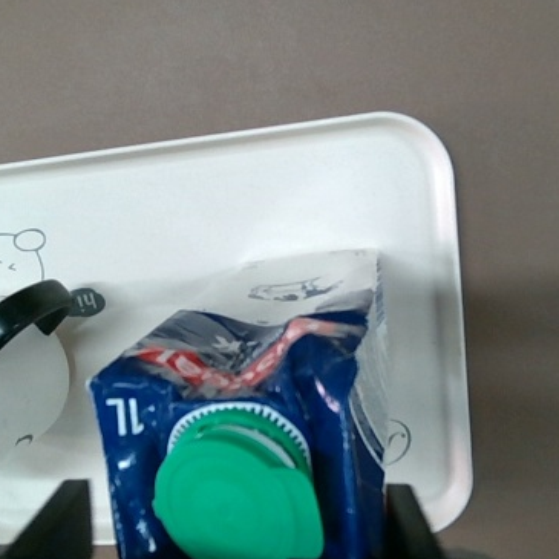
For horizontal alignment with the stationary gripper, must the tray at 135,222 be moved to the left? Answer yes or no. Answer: No
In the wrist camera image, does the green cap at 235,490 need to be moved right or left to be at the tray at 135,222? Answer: Left
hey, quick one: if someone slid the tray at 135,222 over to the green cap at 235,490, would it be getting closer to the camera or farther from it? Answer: Closer
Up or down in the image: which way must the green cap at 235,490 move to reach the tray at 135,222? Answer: Up
